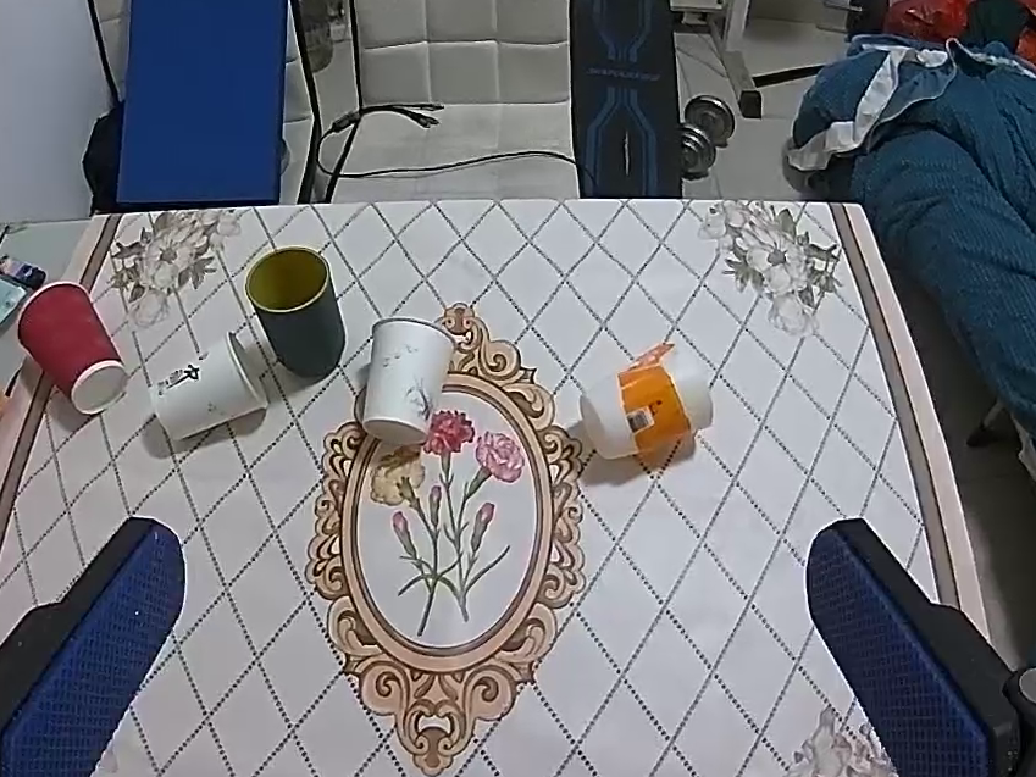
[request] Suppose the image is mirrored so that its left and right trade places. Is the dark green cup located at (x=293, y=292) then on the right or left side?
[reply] Right.
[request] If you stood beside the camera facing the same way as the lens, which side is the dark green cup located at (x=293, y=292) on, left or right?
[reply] Left.
